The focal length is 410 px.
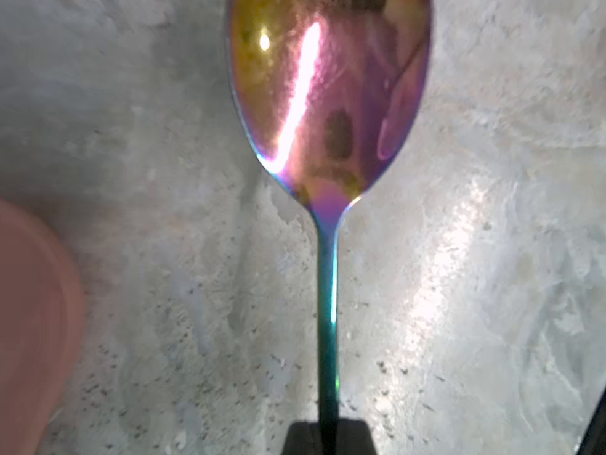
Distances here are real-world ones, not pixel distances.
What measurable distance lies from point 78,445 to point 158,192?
8.4cm

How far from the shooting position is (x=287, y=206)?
147mm

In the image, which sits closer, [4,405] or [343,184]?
[343,184]

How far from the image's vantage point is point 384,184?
0.487 feet

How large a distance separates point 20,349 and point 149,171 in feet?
0.222

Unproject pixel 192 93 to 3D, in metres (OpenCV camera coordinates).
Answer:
(-0.038, -0.044, 0.144)

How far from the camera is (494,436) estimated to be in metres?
0.156

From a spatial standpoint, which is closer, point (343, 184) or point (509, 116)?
point (343, 184)

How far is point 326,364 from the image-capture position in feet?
0.312

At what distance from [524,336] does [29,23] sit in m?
0.203

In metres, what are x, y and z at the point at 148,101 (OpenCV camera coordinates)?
(-0.052, -0.041, 0.143)

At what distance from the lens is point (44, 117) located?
143mm

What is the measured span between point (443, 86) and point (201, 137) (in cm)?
8.9

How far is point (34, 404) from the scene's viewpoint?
0.477ft

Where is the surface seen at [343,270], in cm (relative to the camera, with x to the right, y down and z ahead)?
(1.5, 1.4, 15.0)

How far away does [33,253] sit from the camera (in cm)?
14.1

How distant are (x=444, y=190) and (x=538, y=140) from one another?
0.041m

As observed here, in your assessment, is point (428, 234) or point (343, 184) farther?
point (428, 234)

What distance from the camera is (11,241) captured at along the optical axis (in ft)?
0.463

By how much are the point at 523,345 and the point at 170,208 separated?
0.138m

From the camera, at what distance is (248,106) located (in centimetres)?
8.7
